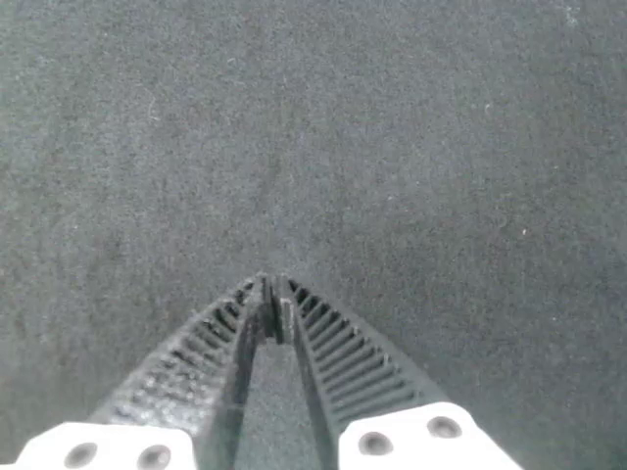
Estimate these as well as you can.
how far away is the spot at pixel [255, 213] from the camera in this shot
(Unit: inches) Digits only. 6.6
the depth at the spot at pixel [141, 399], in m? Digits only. 0.083
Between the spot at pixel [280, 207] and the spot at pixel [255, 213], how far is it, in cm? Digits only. 1.0
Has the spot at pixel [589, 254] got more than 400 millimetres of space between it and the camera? Nope
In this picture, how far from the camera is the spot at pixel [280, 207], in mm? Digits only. 167
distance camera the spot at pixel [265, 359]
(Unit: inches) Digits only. 6.2
